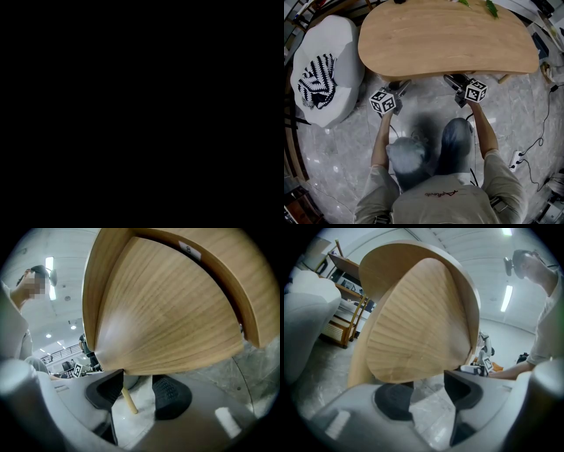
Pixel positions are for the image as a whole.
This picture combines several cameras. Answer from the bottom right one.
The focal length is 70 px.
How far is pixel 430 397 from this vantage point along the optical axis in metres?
0.375

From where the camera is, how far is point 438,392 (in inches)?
18.01

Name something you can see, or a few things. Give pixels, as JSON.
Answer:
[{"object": "curved wooden panel", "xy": [419, 329]}]

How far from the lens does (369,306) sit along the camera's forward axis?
79.2 centimetres

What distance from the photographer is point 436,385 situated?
0.548 metres

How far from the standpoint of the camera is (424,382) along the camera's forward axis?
0.543 meters

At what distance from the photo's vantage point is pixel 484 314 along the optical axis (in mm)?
2672
